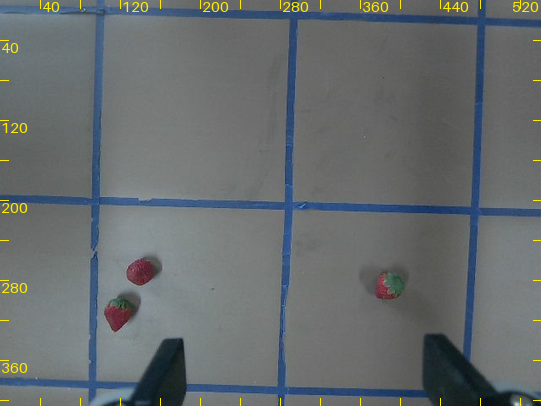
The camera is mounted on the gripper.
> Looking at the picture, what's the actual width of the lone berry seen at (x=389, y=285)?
4 centimetres
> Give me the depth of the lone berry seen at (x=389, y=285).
48 centimetres
